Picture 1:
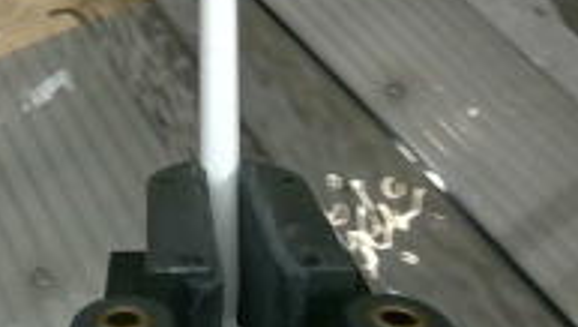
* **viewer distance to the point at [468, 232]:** 20.9cm
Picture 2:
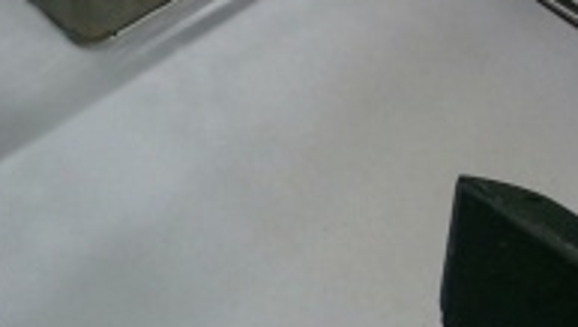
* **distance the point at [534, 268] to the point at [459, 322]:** 1.9cm
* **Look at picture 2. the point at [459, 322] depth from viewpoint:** 10.2cm
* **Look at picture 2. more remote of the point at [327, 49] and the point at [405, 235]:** The point at [327, 49]
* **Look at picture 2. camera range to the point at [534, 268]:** 8.7cm
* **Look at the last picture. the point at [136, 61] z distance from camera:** 26.4cm
